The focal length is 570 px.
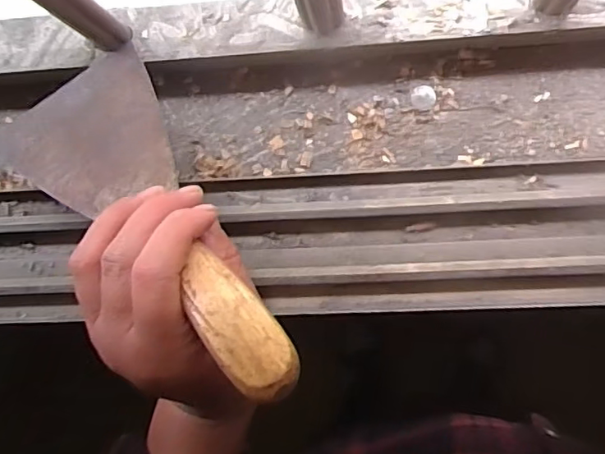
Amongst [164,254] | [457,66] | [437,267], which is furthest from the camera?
[457,66]

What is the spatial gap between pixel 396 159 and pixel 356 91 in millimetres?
48

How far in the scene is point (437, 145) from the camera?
1.073ft

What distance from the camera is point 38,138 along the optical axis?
313mm

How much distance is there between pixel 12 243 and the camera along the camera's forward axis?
0.341 m

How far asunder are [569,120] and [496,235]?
0.083m

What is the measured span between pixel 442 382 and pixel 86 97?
0.948 metres

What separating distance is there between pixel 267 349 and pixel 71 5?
18.5cm

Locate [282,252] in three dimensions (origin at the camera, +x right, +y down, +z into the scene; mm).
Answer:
(-11, 14, 311)

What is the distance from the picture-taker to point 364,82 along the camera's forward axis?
333mm

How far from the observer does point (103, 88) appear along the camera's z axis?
0.314 metres

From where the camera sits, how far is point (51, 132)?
1.027 ft

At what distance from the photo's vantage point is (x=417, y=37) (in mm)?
305

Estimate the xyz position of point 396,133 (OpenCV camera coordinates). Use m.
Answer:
(0.056, -0.055, 0.330)

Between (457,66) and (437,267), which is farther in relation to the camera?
(457,66)

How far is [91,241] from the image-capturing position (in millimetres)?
255

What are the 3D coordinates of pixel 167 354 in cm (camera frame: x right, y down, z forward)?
(-5.6, 5.3, 24.1)

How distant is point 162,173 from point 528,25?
206 millimetres

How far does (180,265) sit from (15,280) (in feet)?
0.443

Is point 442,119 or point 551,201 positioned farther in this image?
point 442,119

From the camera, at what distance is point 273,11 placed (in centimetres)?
31.6

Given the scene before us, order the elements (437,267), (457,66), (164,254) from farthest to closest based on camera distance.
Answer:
(457,66)
(437,267)
(164,254)

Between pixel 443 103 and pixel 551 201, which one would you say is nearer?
pixel 551 201
